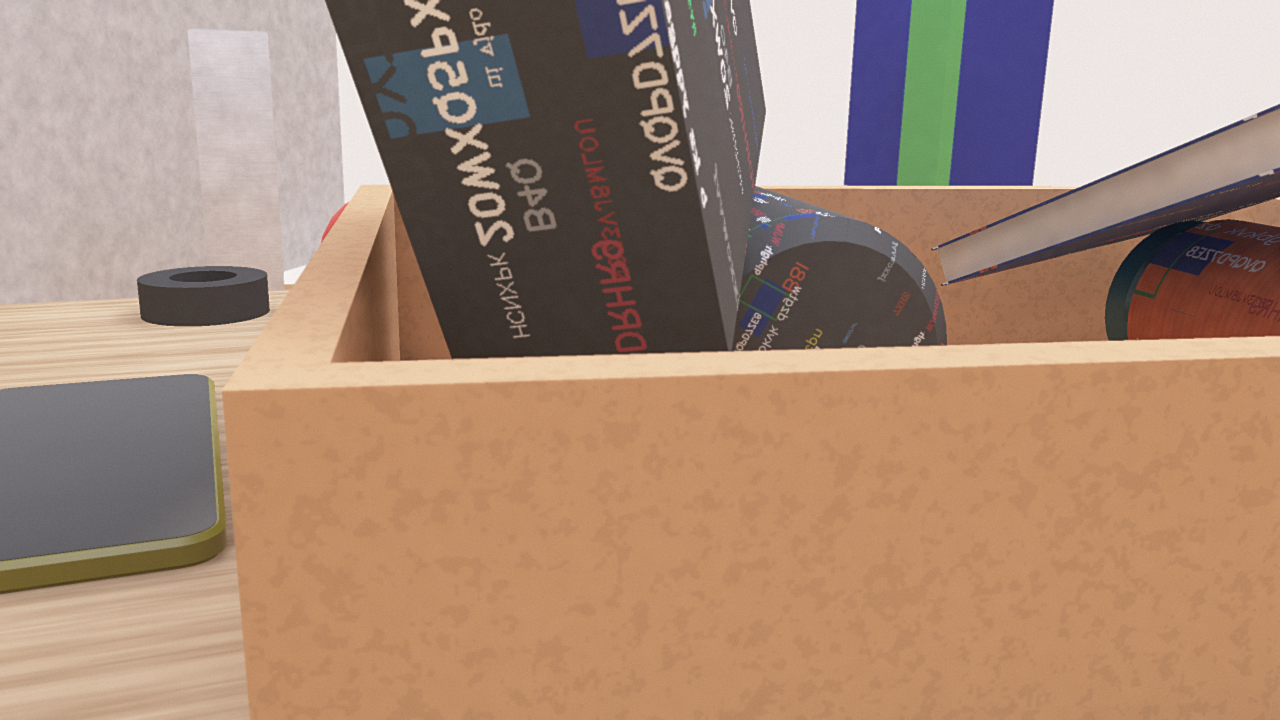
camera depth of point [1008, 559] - 18 cm
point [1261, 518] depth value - 19 cm
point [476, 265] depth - 23 cm
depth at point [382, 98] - 21 cm
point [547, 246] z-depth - 22 cm
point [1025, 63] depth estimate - 322 cm
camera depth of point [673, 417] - 16 cm
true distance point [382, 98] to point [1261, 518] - 18 cm
